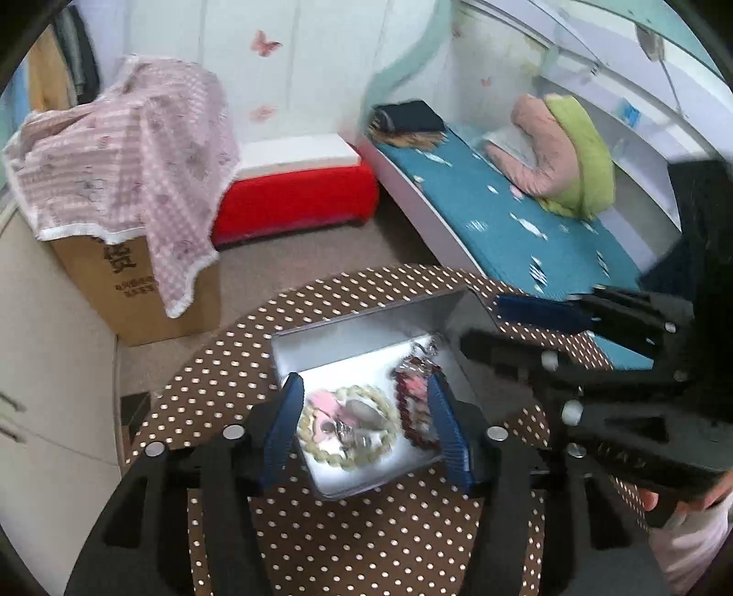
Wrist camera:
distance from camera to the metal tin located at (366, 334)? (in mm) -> 196
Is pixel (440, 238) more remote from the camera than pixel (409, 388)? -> Yep
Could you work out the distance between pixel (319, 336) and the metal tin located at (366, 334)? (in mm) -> 38
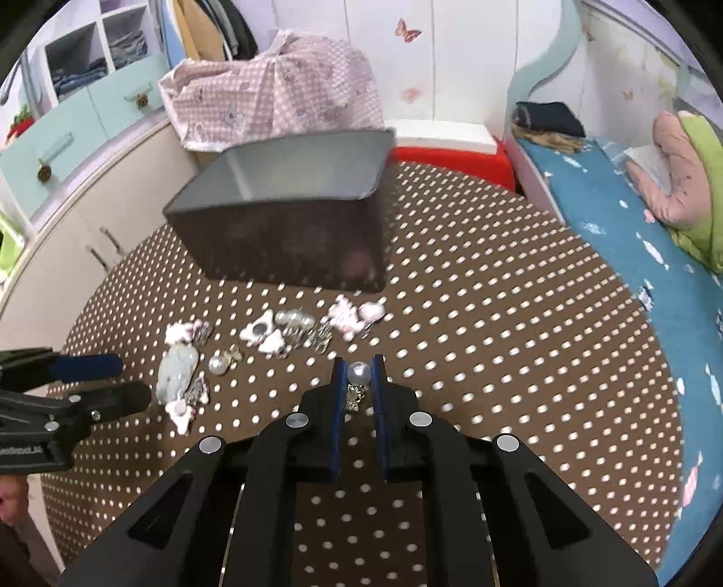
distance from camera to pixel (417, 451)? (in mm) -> 66
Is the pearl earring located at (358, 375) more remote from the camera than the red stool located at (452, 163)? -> Nope
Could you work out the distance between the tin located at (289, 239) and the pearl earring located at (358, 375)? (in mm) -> 80
